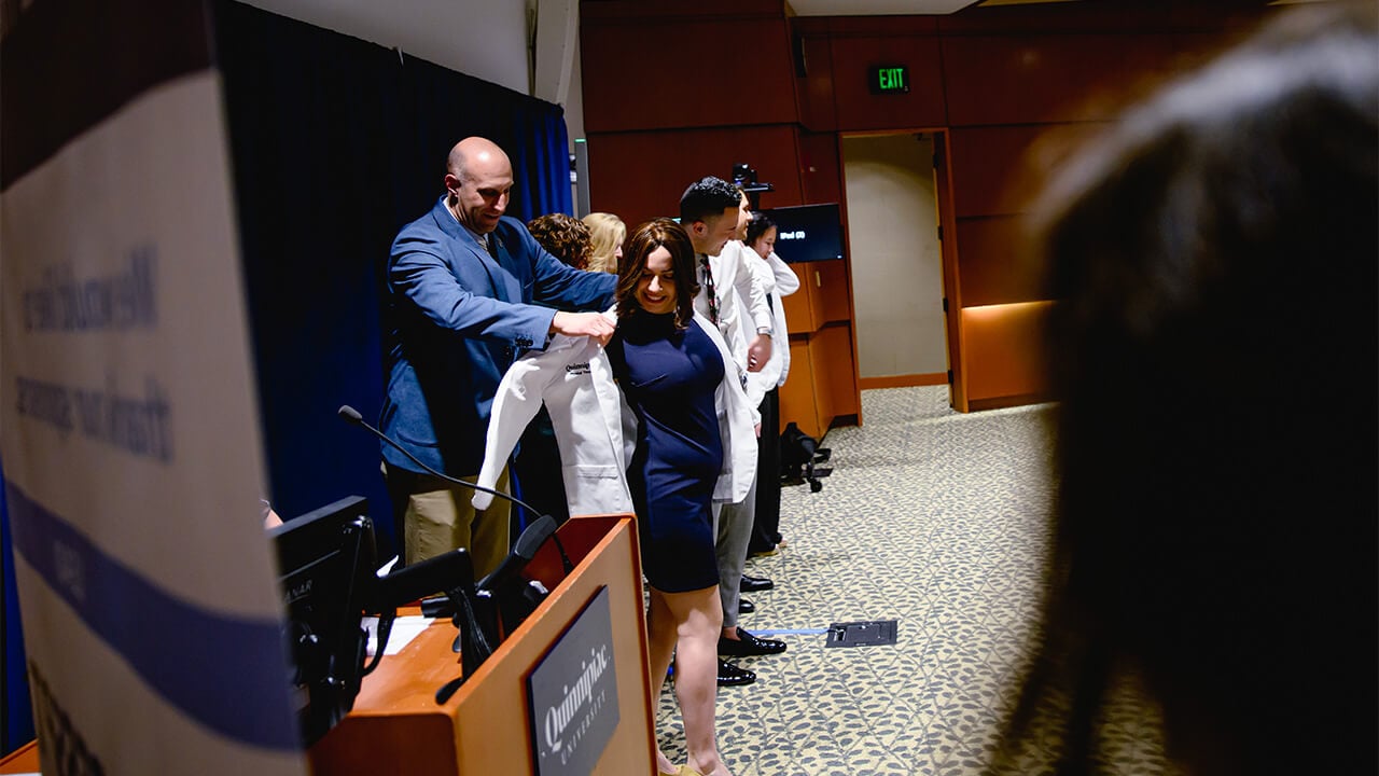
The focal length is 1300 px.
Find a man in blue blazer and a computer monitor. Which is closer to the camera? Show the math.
Man in blue blazer: pixel (467, 344), depth ~ 353.0 cm
Computer monitor: pixel (324, 607), depth ~ 206.6 cm
Comparison: 206.6 < 353.0
Closer to the camera: computer monitor
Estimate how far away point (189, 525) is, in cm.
124.9
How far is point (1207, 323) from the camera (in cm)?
118.7
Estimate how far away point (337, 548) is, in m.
2.099
